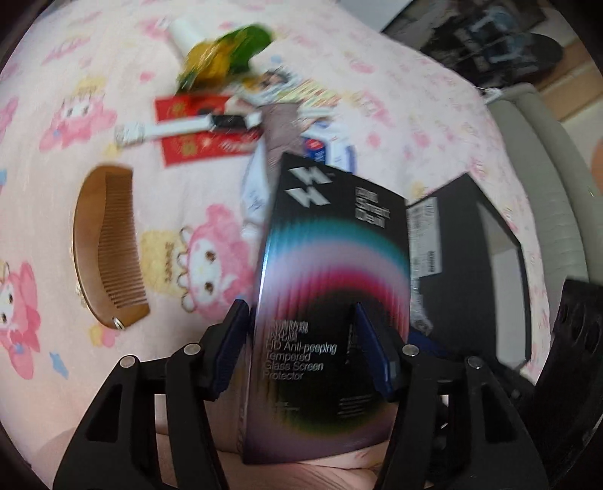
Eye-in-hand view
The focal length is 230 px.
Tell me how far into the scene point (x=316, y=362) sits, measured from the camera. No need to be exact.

4 inches.

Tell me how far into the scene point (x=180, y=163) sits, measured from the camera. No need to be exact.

6 inches.

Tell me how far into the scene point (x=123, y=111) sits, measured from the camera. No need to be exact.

5 inches.

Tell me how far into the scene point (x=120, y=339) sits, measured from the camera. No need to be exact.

4 inches.

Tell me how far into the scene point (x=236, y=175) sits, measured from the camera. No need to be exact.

7 inches.

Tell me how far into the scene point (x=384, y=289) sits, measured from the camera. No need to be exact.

5 inches.

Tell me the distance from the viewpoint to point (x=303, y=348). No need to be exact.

4 inches.

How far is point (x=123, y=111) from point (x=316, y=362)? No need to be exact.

10 inches.

